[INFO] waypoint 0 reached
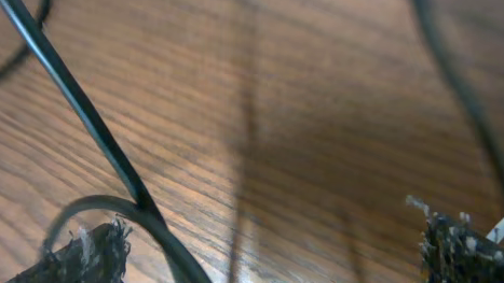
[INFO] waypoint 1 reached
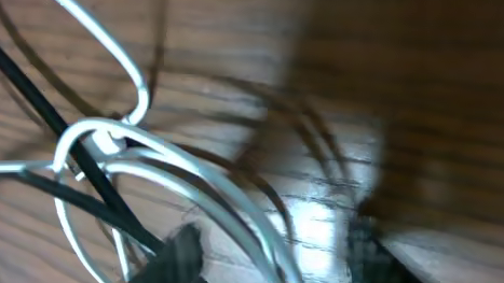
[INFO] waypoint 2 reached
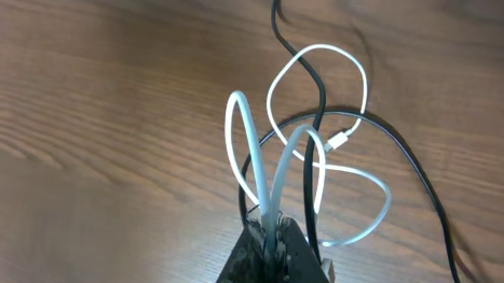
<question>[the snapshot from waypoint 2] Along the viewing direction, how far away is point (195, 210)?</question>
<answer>38.5 centimetres</answer>
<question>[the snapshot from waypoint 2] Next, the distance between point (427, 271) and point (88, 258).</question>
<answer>36.7 centimetres</answer>
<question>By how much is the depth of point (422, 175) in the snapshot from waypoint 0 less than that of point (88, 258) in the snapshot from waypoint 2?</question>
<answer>28.8 centimetres</answer>
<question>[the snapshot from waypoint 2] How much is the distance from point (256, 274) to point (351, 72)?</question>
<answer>29.9 centimetres</answer>
